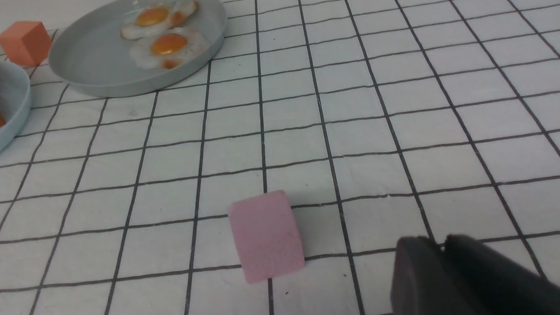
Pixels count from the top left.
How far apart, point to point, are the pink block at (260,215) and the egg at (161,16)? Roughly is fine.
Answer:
339 millimetres
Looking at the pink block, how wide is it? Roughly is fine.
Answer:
34 millimetres
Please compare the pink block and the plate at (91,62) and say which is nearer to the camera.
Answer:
the pink block
